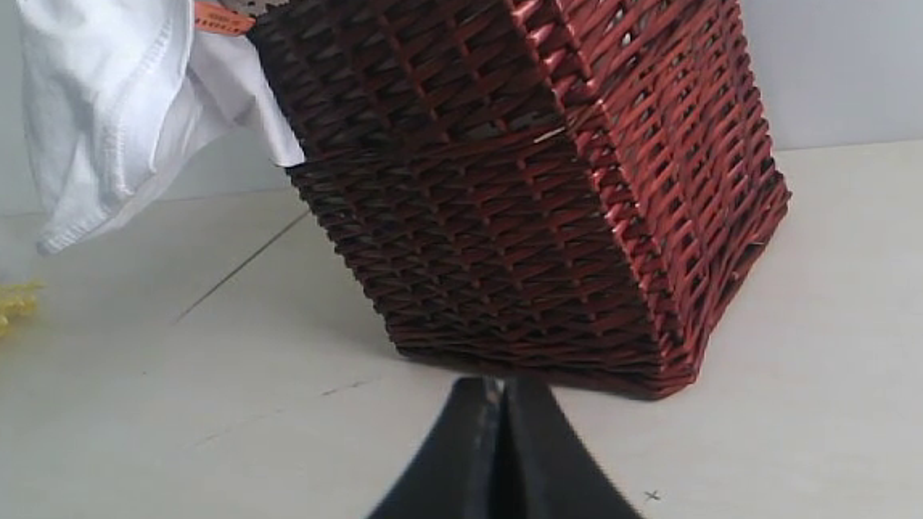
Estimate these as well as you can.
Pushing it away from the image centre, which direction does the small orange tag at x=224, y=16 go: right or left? left
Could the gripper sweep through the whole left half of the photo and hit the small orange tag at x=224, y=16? yes
